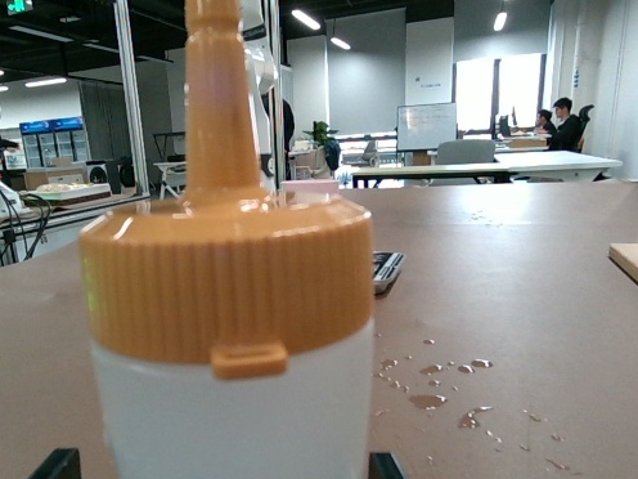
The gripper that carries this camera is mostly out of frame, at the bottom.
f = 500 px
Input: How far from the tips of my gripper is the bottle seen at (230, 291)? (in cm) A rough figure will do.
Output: 9
